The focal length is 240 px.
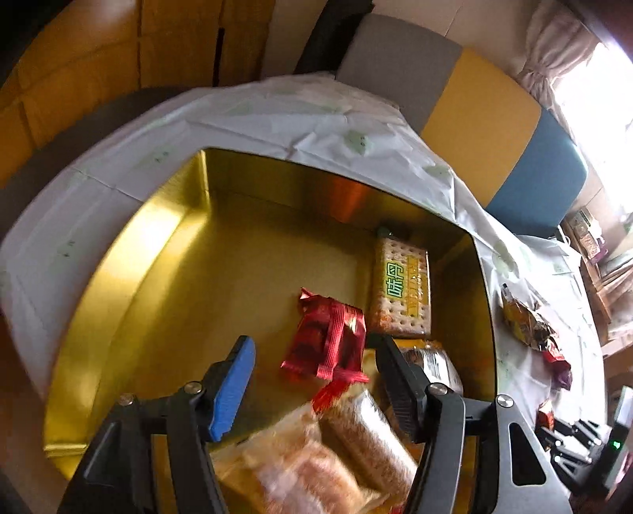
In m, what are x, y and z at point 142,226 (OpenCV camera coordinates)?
(-0.126, -0.036, 0.144)

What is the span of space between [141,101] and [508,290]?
30.32 inches

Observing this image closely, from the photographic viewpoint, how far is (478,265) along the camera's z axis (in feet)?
0.608

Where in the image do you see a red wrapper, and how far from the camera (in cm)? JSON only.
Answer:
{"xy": [326, 344], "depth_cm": 14.6}

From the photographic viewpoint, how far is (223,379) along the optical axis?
0.079 meters

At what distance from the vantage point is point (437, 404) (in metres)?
0.065

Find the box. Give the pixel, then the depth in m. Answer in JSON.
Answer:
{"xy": [131, 277], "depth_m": 0.145}

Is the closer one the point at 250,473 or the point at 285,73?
the point at 250,473

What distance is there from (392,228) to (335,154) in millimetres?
152

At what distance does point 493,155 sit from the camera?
63.2 cm

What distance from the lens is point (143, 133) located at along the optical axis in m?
0.260

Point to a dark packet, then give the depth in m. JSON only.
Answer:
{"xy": [435, 366], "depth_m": 0.145}

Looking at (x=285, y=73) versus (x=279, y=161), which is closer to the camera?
(x=279, y=161)

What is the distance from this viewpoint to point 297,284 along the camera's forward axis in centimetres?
19.3

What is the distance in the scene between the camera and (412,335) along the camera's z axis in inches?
6.83

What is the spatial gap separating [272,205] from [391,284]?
134 mm

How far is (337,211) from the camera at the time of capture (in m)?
0.227

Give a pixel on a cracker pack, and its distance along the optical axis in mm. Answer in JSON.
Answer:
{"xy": [402, 293], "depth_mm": 187}

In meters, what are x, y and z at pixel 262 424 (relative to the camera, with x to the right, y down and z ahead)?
(-0.034, 0.097, 0.135)

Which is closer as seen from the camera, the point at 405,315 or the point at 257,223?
the point at 405,315

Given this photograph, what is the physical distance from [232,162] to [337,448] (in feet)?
0.785
